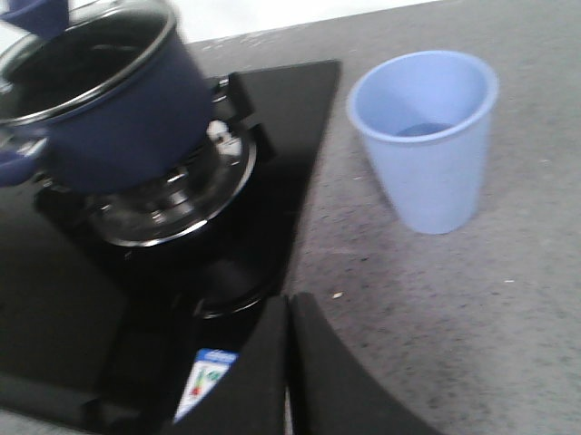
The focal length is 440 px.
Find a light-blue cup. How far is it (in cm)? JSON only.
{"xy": [420, 109], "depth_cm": 30.6}
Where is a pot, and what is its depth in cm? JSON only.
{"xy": [105, 101], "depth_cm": 27.8}
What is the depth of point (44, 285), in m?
0.398
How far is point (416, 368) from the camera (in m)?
0.265
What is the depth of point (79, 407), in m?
0.305
